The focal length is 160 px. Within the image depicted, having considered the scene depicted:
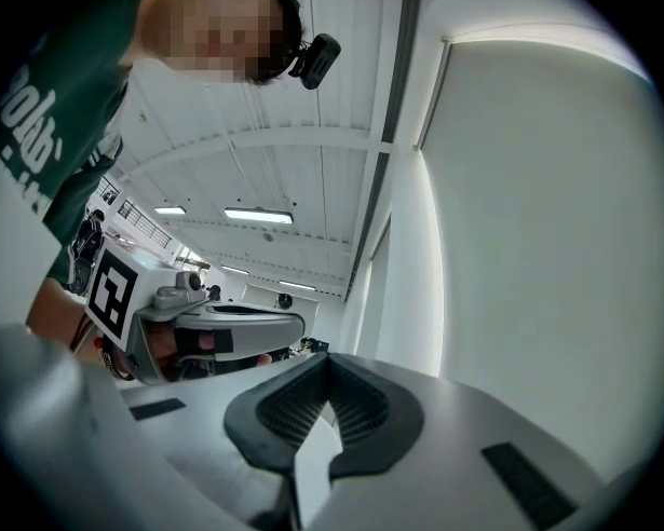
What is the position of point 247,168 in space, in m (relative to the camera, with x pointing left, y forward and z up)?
(1.059, 1.765, 1.226)

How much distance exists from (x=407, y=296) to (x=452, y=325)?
178 mm

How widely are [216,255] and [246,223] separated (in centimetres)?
265.5

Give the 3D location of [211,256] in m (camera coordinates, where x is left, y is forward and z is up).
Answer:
(3.797, 4.453, 0.309)

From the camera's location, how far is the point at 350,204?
202.8 cm

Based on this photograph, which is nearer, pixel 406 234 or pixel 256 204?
pixel 406 234

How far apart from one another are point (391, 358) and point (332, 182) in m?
1.849

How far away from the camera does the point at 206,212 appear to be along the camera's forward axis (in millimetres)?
2690

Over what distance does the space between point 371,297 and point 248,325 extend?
1933mm

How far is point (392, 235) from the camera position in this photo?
83.5 cm

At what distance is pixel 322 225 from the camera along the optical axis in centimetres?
252.2

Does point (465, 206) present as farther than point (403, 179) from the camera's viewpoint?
No

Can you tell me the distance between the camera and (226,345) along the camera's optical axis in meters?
0.109

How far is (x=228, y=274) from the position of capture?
5.230 metres

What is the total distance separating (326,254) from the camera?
10.710ft

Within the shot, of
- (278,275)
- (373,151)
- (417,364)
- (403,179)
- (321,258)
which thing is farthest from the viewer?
(278,275)

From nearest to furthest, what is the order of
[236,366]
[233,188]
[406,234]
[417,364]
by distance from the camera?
[236,366] < [417,364] < [406,234] < [233,188]

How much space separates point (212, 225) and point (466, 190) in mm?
4092

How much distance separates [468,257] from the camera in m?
0.414

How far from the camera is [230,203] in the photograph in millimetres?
2370

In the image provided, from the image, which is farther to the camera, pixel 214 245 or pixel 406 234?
pixel 214 245

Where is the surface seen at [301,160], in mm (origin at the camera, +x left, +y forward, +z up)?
(329, 1598, 1151)

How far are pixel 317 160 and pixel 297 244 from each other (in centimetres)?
157.4
